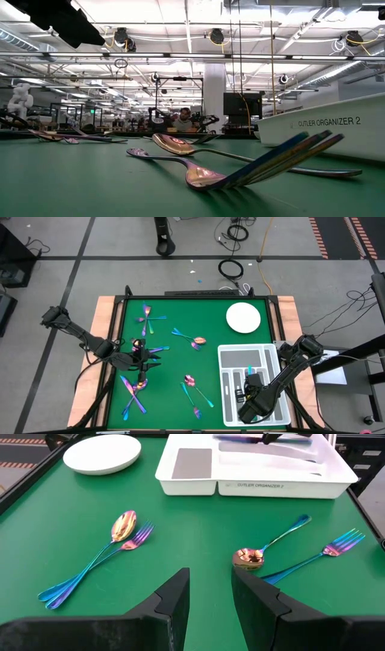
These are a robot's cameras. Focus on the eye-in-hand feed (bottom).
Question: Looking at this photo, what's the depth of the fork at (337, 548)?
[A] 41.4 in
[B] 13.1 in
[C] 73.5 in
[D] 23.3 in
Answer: [B]

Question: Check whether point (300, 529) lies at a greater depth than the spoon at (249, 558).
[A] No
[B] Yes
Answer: [B]

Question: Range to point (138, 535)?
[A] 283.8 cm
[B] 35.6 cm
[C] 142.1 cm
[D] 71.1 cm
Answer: [B]

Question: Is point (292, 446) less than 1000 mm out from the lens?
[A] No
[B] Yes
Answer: [B]

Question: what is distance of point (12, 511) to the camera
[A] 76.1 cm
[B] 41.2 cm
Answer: [B]

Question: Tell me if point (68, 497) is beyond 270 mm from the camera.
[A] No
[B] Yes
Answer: [B]

